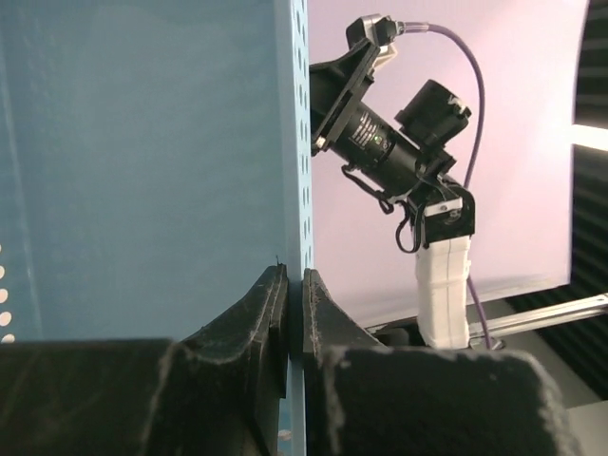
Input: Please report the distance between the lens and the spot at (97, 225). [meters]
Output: Somewhere near 0.222 m.
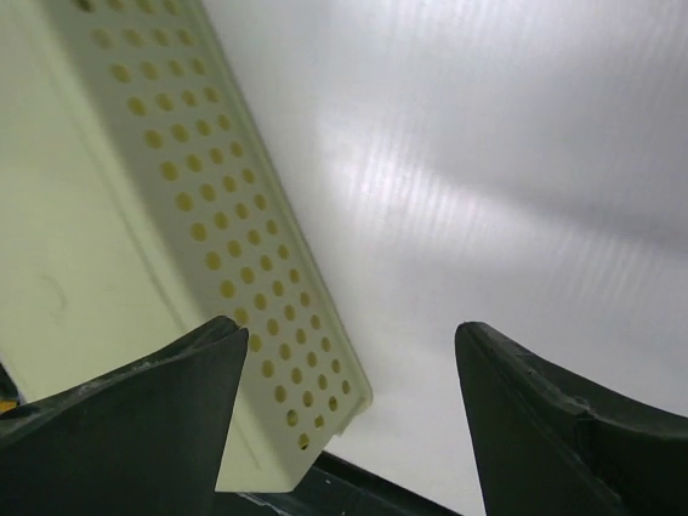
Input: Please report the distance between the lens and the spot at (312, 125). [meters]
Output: Somewhere near 0.238 m.
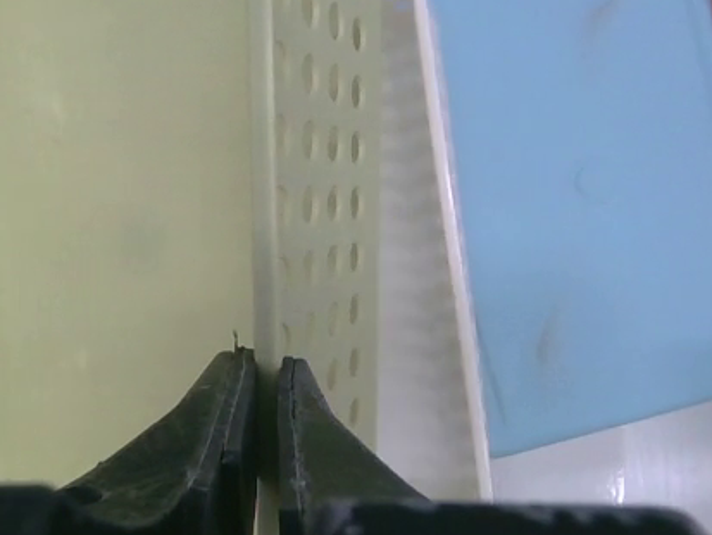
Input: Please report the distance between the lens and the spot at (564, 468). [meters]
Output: Somewhere near 0.450 m.
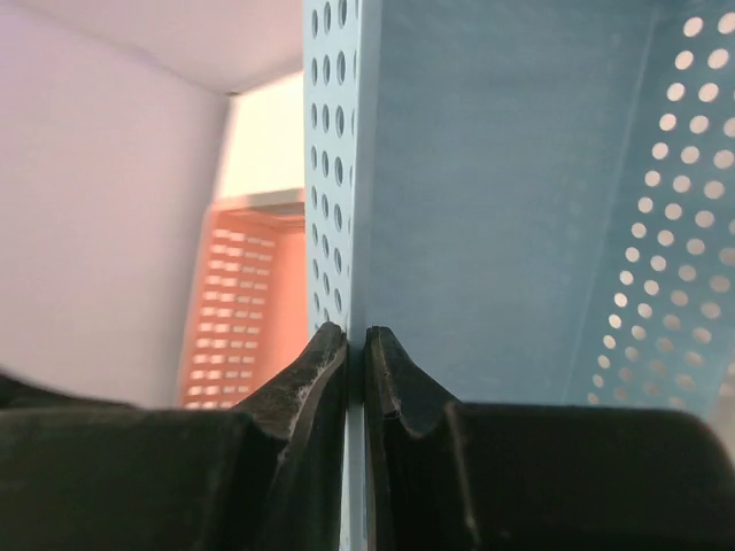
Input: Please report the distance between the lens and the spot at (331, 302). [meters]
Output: Somewhere near 0.142 m.
